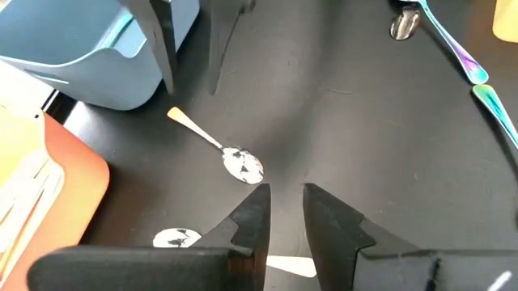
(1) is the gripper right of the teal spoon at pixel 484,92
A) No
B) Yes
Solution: A)
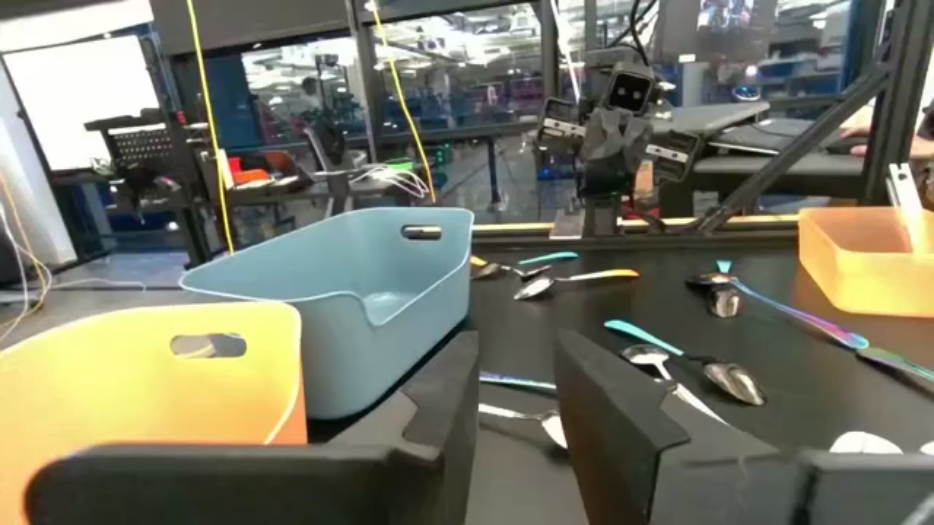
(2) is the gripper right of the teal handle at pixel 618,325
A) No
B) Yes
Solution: A)
